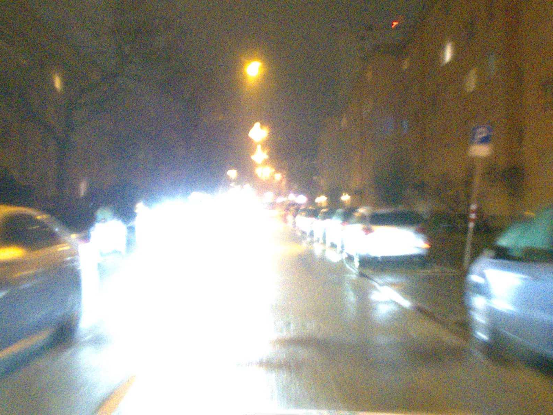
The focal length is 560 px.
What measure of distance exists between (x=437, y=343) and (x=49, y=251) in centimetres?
439

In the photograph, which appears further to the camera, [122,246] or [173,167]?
[173,167]

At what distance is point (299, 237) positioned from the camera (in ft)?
98.4

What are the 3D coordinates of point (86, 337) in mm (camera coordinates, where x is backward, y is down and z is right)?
(-6421, 1416, -2166)

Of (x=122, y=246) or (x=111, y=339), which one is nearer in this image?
(x=111, y=339)

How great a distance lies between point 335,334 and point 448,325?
5.19 ft

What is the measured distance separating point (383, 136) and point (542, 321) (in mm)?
49429

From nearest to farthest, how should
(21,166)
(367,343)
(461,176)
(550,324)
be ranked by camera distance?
(550,324) < (367,343) < (461,176) < (21,166)

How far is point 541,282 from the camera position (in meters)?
5.00

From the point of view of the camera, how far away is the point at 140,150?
39493mm

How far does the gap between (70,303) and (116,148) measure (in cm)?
3562

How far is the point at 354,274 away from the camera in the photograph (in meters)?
13.4

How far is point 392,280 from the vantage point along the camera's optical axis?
13.5 metres

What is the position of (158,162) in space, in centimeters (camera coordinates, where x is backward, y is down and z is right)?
(-5156, -397, -1086)

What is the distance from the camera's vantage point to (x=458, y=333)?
6856 mm

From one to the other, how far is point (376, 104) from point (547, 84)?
3069 centimetres

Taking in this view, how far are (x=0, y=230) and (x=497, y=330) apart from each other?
5.28m

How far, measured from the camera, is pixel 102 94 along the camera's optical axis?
81.0 feet

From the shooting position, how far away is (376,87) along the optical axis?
2091 inches

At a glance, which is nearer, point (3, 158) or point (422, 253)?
point (422, 253)

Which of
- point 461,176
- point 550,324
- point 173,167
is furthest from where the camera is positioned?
point 173,167

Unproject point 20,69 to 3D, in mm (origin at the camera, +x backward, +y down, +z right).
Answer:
(-23840, -5595, -10848)

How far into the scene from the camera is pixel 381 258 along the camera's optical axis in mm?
13480
